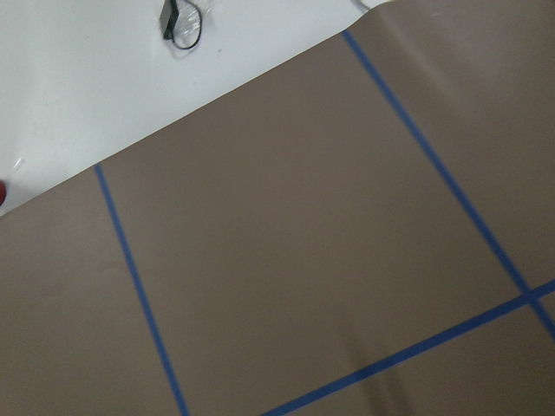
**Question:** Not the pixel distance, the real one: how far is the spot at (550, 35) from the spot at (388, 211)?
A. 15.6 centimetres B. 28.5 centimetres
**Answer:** B. 28.5 centimetres

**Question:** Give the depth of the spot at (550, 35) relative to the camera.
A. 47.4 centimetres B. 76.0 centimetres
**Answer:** A. 47.4 centimetres

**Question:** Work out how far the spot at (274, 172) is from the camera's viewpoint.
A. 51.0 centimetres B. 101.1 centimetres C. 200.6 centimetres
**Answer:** A. 51.0 centimetres

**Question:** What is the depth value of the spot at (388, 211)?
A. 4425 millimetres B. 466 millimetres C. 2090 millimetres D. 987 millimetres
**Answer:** B. 466 millimetres

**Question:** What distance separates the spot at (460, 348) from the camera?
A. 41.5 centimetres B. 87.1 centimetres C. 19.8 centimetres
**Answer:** A. 41.5 centimetres

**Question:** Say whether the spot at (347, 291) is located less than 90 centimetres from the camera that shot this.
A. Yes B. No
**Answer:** A. Yes

